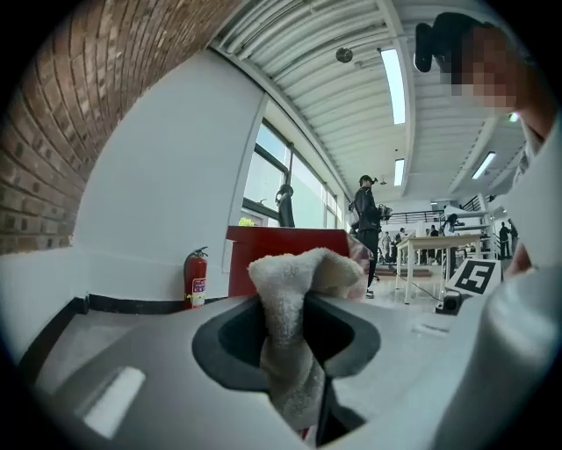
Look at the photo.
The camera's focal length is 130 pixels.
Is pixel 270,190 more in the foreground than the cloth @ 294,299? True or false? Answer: false
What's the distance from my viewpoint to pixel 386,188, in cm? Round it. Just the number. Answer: 366
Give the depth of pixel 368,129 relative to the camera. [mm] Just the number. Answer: 1948
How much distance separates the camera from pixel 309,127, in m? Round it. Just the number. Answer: 2.14
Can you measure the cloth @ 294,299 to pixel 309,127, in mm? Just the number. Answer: 2885
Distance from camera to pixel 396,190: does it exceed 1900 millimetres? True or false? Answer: true
